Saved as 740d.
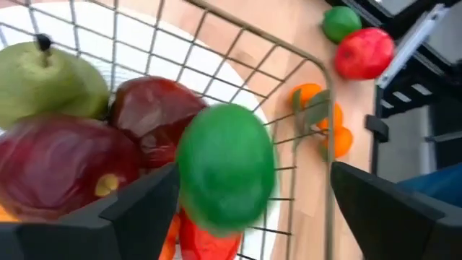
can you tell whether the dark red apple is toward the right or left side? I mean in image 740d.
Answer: Left
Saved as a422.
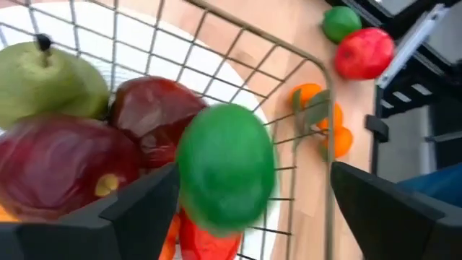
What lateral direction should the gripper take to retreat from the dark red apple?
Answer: Right
